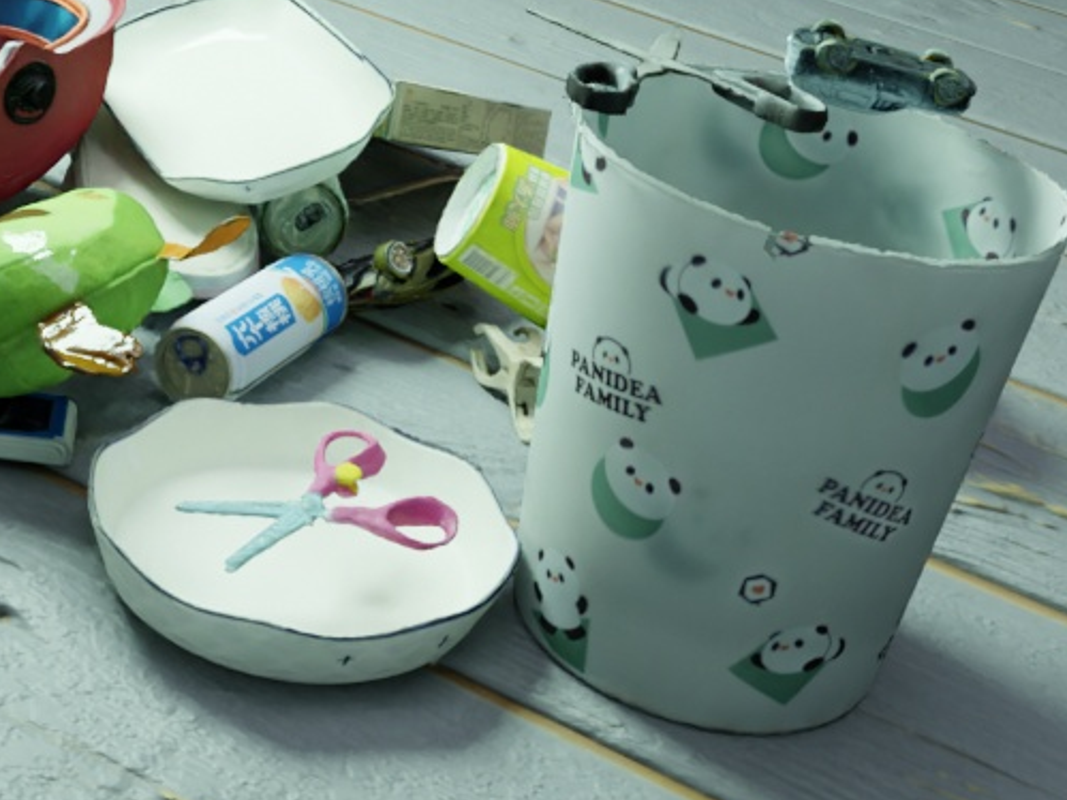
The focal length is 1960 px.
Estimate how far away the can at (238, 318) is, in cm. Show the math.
Edge pixels: (158, 386), (341, 276)
Actual size ~ 12.0 cm
Apparent size = sqrt((341 - 158)**2 + (386 - 276)**2) = 214 px
Distance from the camera = focal length * actual size / apparent size = 1960 * 12.0 / 214 = 109.9 cm
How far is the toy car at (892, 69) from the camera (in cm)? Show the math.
Edge pixels: (786, 49), (972, 101)
Actual size ~ 9.1 cm
Apparent size = sqrt((972 - 786)**2 + (101 - 49)**2) = 193 px
Distance from the camera = focal length * actual size / apparent size = 1960 * 9.1 / 193 = 92.4 cm
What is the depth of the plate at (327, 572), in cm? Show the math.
Edge pixels: (93, 537), (516, 548)
Actual size ~ 20.0 cm
Apparent size = sqrt((516 - 93)**2 + (548 - 537)**2) = 423 px
Distance from the camera = focal length * actual size / apparent size = 1960 * 20.0 / 423 = 92.7 cm
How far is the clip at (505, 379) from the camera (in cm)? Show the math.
Edge pixels: (523, 323), (521, 442)
Actual size ~ 6.9 cm
Apparent size = sqrt((523 - 521)**2 + (442 - 323)**2) = 119 px
Distance from the camera = focal length * actual size / apparent size = 1960 * 6.9 / 119 = 113.6 cm
